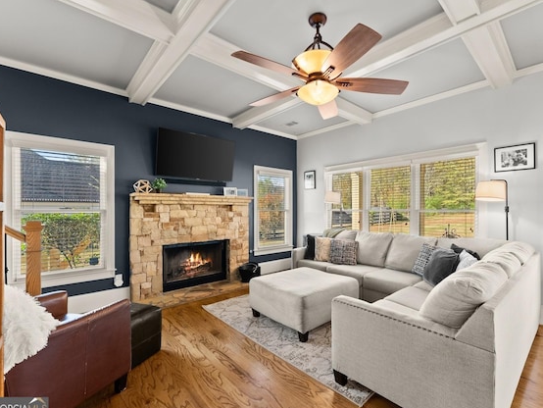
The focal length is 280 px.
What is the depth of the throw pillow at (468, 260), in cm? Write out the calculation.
Edges: (455, 271), (478, 259)
Actual span ≈ 23.7 cm
Apparent span = √((478 - 455)² + (271 - 259)²) = 26 px
Distance = focal length · actual span / apparent span = 280 · 23.7 / 26 = 255.2 cm
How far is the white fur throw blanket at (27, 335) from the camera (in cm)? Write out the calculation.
Edges: (8, 285), (4, 374)
Actual span ≈ 35.0 cm
Apparent span = √((8 - 4)² + (374 - 285)²) = 89 px
Distance = focal length · actual span / apparent span = 280 · 35.0 / 89 = 110.1 cm
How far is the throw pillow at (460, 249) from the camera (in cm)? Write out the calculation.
Edges: (450, 246), (480, 258)
Actual span ≈ 35.5 cm
Apparent span = √((480 - 450)² + (258 - 246)²) = 32 px
Distance = focal length · actual span / apparent span = 280 · 35.5 / 32 = 310.6 cm
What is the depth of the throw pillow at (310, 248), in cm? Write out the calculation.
Edges: (311, 234), (309, 260)
Actual span ≈ 40.3 cm
Apparent span = √((311 - 309)² + (260 - 234)²) = 26 px
Distance = focal length · actual span / apparent span = 280 · 40.3 / 26 = 434.0 cm
